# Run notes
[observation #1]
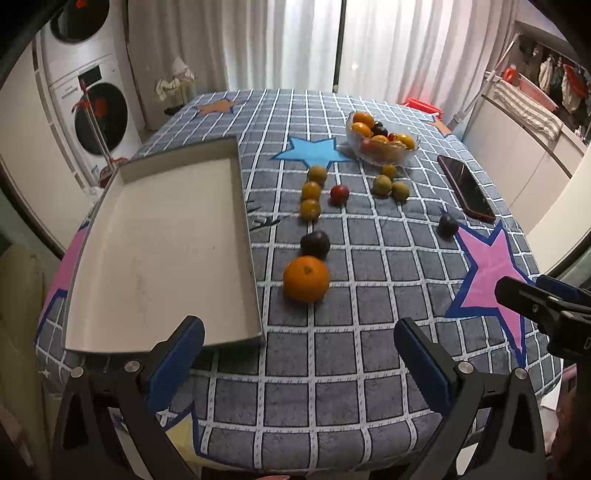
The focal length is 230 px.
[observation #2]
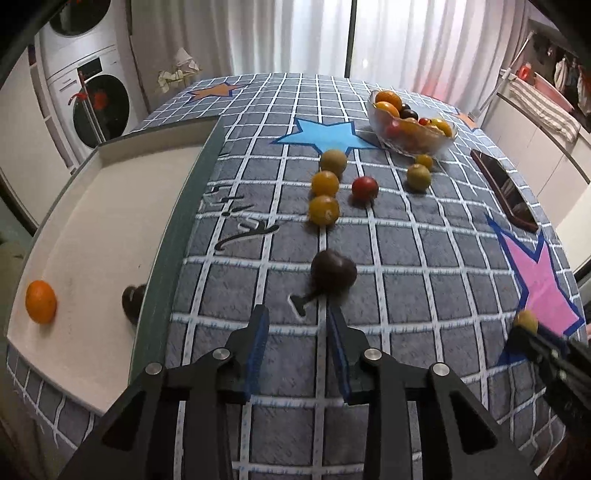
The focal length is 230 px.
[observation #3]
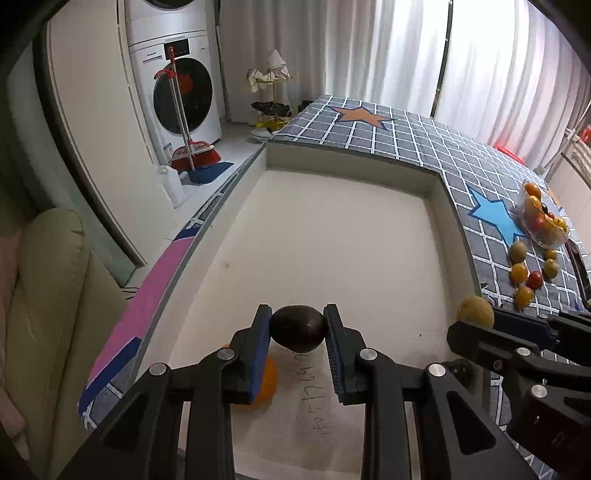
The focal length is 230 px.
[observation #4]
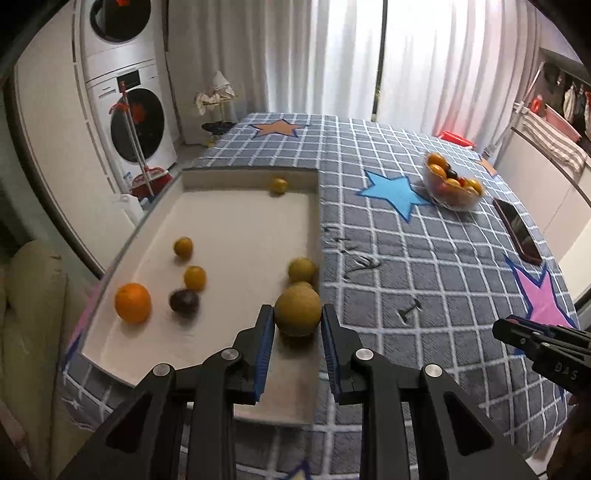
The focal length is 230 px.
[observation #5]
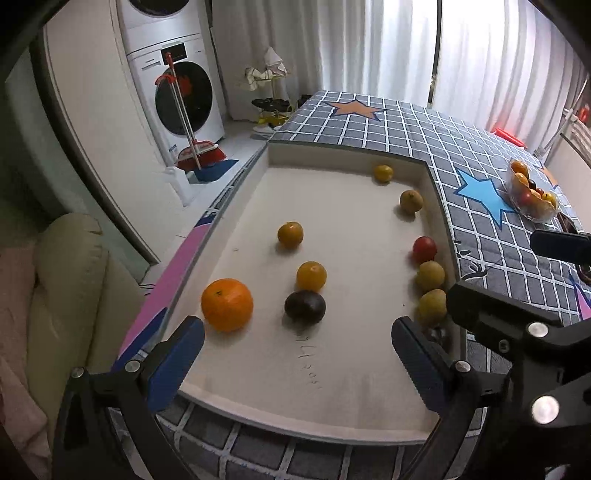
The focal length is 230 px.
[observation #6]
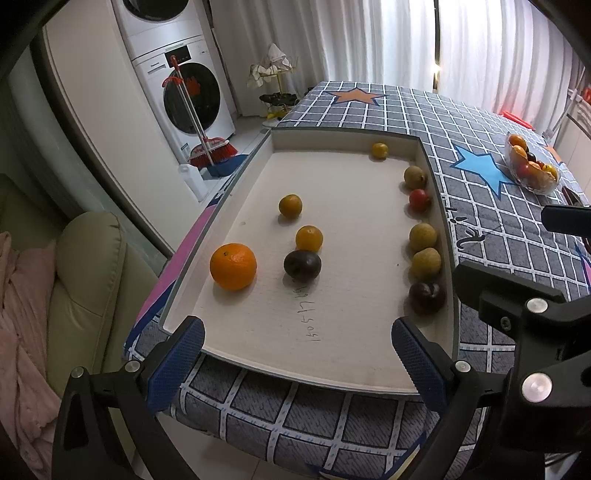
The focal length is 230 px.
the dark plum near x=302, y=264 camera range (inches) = 6.7
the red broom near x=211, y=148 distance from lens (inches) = 43.5
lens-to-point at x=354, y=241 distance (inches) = 7.9
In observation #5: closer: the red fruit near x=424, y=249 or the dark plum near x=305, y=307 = dark plum
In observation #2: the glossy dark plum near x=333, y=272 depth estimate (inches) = 5.2
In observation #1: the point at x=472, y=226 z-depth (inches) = 10.3
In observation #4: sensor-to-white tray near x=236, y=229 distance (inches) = 10.2
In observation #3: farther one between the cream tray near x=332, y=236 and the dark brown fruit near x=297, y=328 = cream tray
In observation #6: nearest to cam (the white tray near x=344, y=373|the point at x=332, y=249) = white tray near x=344, y=373
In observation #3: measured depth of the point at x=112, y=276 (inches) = 26.6
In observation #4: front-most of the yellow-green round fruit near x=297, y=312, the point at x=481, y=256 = yellow-green round fruit near x=297, y=312
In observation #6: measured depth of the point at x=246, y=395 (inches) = 5.3
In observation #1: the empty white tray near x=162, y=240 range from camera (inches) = 8.8
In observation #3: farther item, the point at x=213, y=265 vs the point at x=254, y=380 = point at x=213, y=265
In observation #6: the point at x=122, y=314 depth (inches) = 17.5
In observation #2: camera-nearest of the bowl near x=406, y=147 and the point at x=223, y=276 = point at x=223, y=276
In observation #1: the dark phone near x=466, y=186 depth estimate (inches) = 12.2
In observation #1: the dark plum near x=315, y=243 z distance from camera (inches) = 8.3
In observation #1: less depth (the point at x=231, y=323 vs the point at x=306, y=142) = point at x=231, y=323
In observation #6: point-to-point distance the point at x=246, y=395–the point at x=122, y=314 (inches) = 20.5
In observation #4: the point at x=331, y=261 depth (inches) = 9.1
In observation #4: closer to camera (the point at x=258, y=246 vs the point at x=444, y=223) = point at x=258, y=246
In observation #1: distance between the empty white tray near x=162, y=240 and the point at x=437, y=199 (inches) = 14.4
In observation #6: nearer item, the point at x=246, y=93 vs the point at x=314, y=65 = point at x=314, y=65
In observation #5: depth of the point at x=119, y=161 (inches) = 22.2
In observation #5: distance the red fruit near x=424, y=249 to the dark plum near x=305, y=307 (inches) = 4.6
